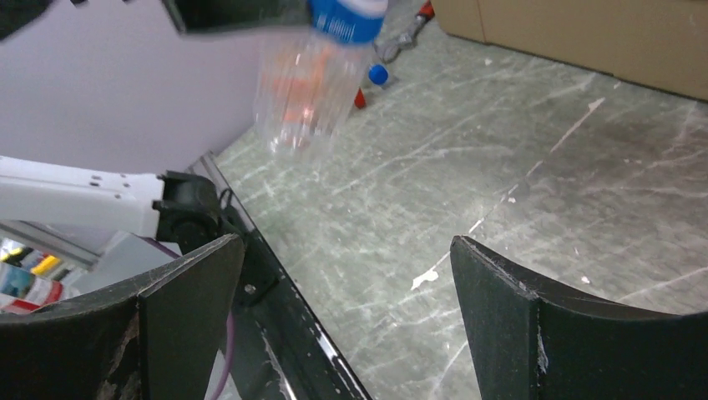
### From where this photo was taken, how far away is the blue-capped bottle at (x=316, y=62)?
[A] 0.22m
[B] 0.34m
[A] 0.22m

### How far should you strafe to line up with the blue-capped bottle at (x=316, y=62)?
[A] 0.02m to the left
[B] 0.02m to the right
[A] 0.02m to the left

